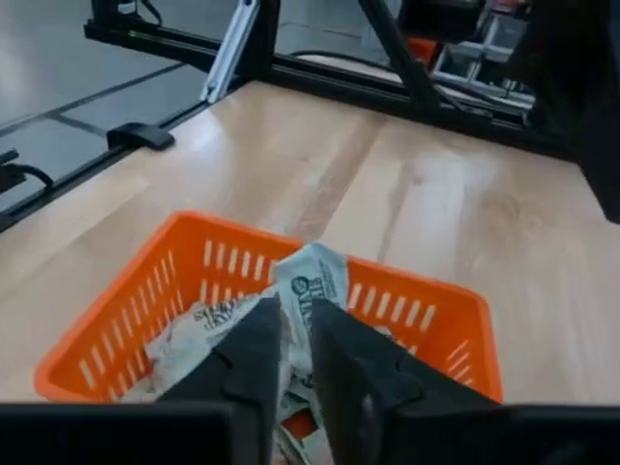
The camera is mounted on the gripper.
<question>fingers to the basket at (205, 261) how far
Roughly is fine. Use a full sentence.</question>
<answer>The distance from the fingertips to the basket at (205, 261) is 5 inches.</answer>
